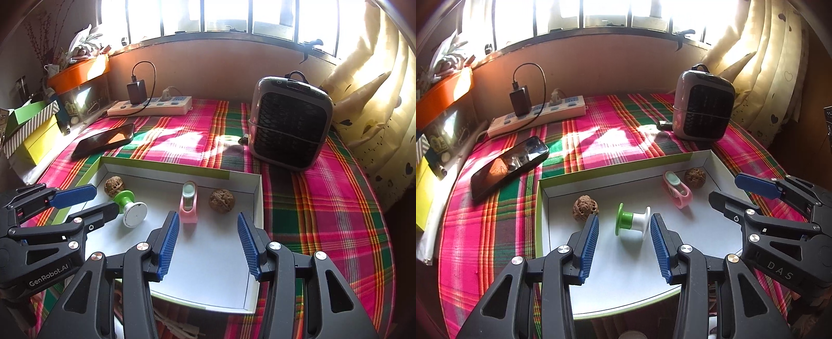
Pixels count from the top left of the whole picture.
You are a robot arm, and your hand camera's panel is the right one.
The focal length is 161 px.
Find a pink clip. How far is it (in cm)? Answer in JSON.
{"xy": [677, 191], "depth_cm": 17.9}
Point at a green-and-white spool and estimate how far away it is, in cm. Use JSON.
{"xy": [633, 221], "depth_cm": 15.0}
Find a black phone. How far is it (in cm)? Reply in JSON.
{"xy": [510, 164], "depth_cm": 21.5}
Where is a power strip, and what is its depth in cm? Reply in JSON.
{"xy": [554, 114], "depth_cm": 31.2}
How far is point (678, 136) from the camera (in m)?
0.283
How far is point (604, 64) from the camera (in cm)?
38.9
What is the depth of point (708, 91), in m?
0.209
